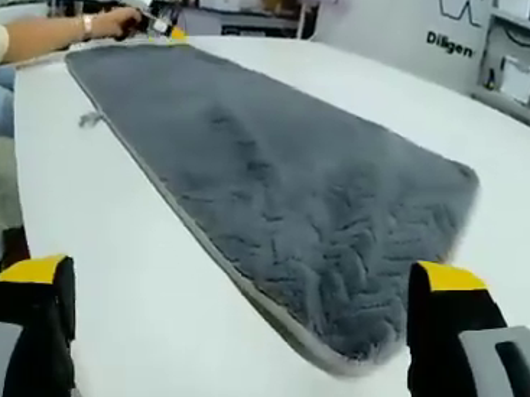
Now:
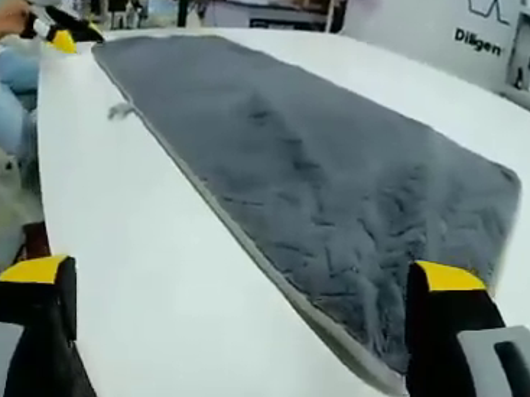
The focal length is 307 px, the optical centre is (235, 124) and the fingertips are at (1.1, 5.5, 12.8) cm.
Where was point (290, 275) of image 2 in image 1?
[238, 263]
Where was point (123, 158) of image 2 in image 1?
[93, 164]
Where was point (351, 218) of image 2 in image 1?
[298, 213]
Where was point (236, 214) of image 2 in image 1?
[191, 211]
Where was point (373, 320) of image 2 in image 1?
[315, 303]
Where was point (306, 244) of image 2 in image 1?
[254, 237]
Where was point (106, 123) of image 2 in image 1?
[77, 131]
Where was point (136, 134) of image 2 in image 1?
[105, 142]
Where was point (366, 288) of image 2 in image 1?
[307, 274]
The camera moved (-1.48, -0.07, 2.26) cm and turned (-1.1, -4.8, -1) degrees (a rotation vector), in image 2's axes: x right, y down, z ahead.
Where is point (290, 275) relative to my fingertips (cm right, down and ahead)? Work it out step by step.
Same point in image 1: (238, 263)
Lens distortion: too large to triangulate
Depth ≈ 14.6 cm
Right of the camera ≈ 2.9 cm
Down from the camera ≈ 7.9 cm
From the fingertips = (right, down, depth) - fingertips = (2.9, 7.9, 14.6) - (1.1, 5.5, 12.8) = (1.8, 2.4, 1.8) cm
If I closed now, would that point be between the fingertips? no
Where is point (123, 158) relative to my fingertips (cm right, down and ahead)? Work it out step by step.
Same point in image 1: (93, 164)
Lens distortion: too large to triangulate
Depth ≈ 23.8 cm
Right of the camera ≈ -9.1 cm
Down from the camera ≈ 2.7 cm
From the fingertips = (right, down, depth) - fingertips = (-9.1, 2.7, 23.8) - (1.1, 5.5, 12.8) = (-10.2, -2.8, 11.0) cm
If I closed now, would that point be between the fingertips? no
